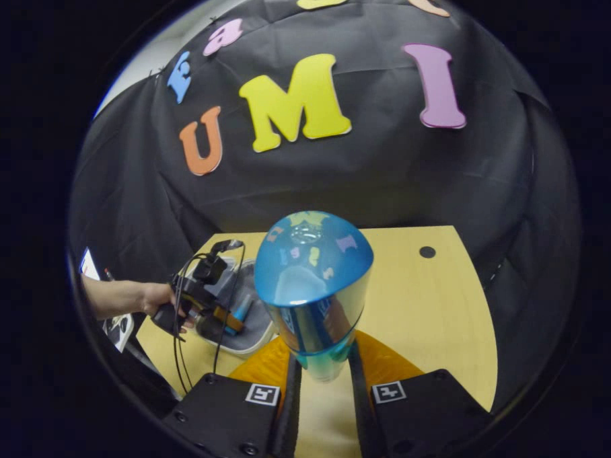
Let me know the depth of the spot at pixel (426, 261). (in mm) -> 564mm
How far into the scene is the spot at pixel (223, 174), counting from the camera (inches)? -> 34.8in
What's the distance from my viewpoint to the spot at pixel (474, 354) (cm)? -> 27.1cm
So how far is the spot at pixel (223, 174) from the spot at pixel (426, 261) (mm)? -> 854mm
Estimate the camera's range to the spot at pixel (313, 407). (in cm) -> 27.8cm
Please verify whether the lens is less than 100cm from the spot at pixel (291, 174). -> yes
